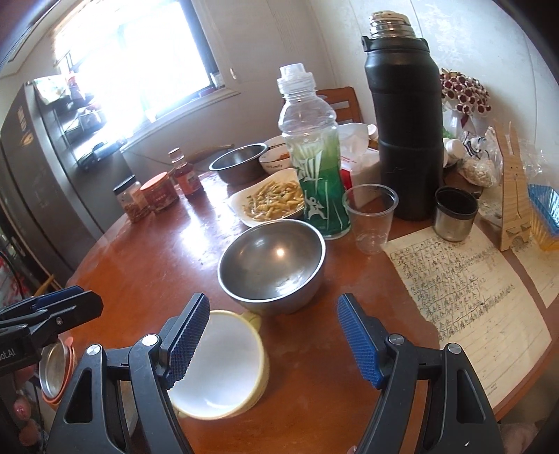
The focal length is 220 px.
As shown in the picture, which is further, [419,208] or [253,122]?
[253,122]

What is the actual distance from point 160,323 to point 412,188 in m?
0.409

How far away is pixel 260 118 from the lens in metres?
1.227

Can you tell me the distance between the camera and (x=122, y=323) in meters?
0.289

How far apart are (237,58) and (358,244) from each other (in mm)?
1344

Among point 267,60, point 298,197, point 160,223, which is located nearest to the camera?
point 298,197

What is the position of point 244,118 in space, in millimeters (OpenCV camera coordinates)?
(-204, -769, 1215)

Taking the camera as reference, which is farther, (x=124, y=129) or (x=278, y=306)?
(x=124, y=129)

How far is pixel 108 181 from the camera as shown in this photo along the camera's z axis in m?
0.997

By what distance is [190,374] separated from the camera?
185 mm

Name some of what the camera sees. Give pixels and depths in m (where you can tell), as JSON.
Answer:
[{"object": "black flask", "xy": [405, 122], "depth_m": 0.195}, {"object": "green bottle", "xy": [314, 168], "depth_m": 0.233}, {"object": "clear plastic cup", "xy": [372, 217]}, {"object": "handwritten sheet", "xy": [465, 297]}]

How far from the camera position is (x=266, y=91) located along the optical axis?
1.119 metres

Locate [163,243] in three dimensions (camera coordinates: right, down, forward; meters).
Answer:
(-0.257, 0.011, 0.444)

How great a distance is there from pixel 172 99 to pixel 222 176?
3.736ft

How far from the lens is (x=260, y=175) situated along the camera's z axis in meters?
0.543

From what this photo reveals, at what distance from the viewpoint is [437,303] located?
0.179 m

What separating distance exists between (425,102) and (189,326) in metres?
0.299

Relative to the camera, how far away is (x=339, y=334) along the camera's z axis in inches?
7.82
